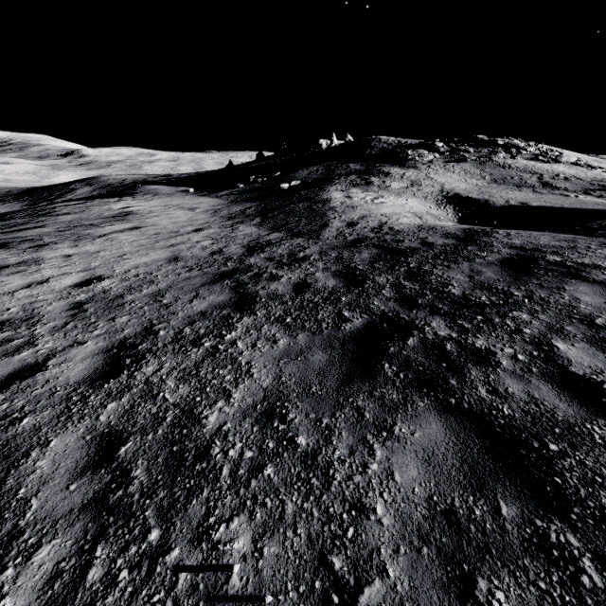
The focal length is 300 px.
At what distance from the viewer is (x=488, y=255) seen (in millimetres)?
6582

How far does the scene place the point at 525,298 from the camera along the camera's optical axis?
445cm

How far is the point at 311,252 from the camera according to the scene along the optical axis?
322 inches

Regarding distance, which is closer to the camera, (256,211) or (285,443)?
(285,443)

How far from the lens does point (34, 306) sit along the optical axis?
5.52 metres

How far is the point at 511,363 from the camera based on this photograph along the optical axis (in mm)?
3121

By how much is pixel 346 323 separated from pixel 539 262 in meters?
4.40

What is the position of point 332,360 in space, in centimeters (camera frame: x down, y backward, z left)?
(65, -346, -34)

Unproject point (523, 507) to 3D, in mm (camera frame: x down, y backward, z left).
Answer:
(1247, -1844, -1340)

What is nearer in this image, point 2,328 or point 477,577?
point 477,577

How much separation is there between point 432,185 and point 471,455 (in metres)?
22.9

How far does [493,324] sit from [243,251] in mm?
6649

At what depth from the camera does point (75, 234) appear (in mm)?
11250

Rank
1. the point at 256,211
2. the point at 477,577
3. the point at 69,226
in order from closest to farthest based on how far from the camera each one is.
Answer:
the point at 477,577
the point at 69,226
the point at 256,211

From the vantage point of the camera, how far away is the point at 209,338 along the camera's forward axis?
4145 mm

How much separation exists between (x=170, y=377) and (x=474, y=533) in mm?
3001

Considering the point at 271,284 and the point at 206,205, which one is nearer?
the point at 271,284

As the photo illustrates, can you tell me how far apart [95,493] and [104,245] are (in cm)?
961

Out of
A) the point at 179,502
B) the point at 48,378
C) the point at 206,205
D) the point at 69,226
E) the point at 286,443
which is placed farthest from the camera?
the point at 206,205

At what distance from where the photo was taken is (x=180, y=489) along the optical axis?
2152 millimetres

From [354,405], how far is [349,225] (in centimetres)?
902

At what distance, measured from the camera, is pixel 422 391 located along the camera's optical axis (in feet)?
9.37

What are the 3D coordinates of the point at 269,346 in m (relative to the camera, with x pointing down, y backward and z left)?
(0.55, -3.86, 0.43)
